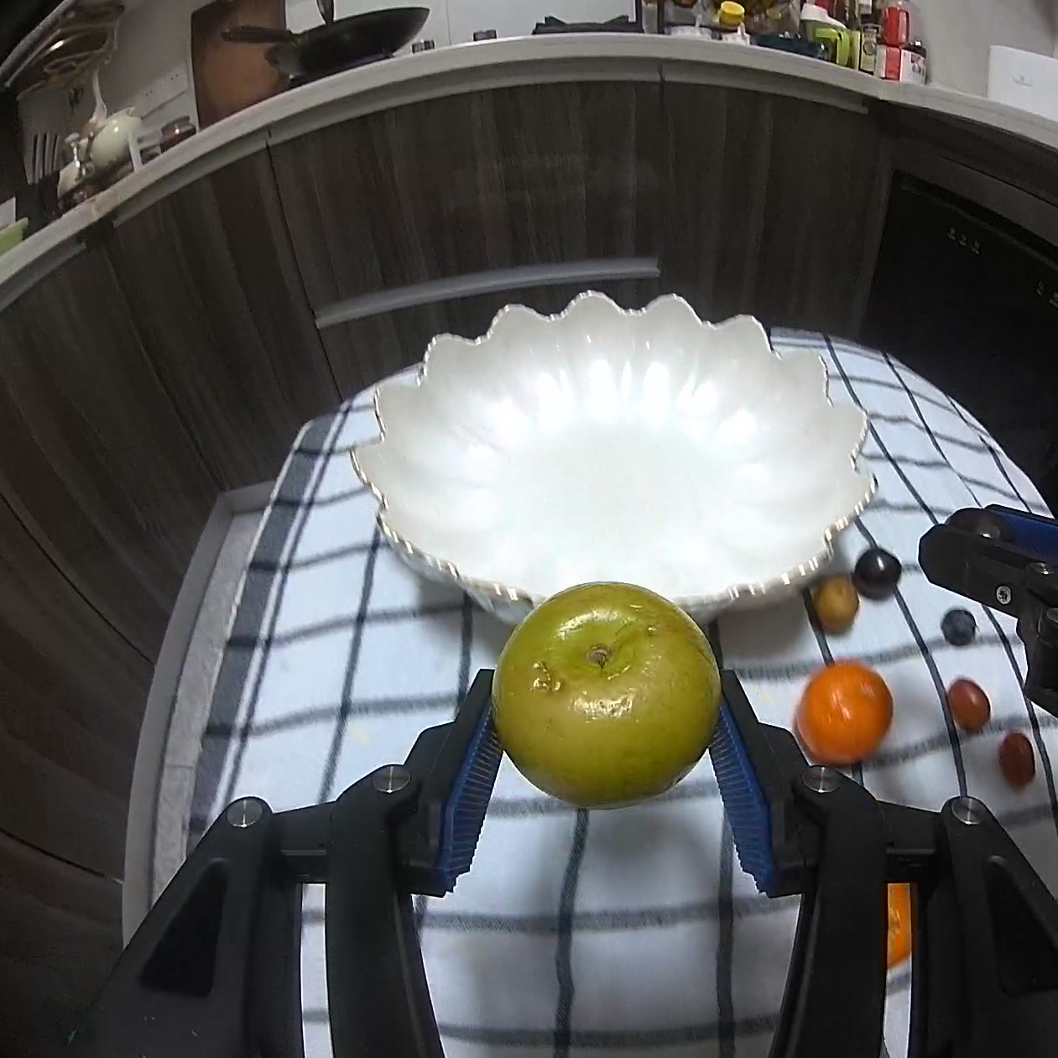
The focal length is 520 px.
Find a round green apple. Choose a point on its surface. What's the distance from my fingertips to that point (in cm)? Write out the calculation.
Where the fingertips would meet: at (602, 685), depth ≈ 13.1 cm
Round green apple: at (608, 690), depth ≈ 8.8 cm
Forward = object depth − fingertip depth = 8.8 − 13.1 = -4.3 cm
Right of the fingertips ≈ 0.1 cm
Down from the fingertips ≈ -1.0 cm
Distance = √(forward² + right² + down²) = √((-4.3)² + 0.1² + (-1.0)²) = 4.4 cm
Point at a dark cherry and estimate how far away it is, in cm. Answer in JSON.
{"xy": [878, 568], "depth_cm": 25.2}
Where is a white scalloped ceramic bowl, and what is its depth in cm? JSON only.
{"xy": [650, 447], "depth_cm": 33.6}
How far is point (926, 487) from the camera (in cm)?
31.3
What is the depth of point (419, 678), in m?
0.24
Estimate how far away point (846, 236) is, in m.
0.72
